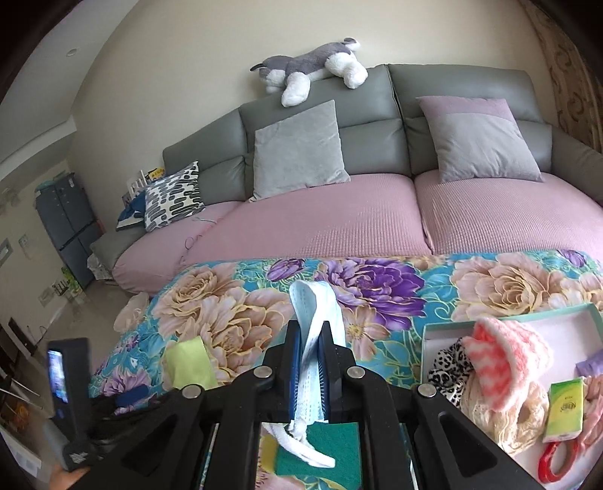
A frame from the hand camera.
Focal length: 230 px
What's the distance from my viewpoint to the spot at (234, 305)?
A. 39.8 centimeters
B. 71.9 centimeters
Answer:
A.
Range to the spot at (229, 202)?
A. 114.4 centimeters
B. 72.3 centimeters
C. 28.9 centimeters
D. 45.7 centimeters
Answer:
A.
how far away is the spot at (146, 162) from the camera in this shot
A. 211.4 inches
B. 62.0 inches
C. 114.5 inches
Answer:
B.
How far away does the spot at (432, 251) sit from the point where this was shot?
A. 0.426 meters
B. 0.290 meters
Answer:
A.
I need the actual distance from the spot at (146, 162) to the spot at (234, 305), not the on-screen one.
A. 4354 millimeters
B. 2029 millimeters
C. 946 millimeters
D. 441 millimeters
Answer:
B.
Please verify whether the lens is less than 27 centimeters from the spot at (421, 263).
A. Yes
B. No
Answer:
B.
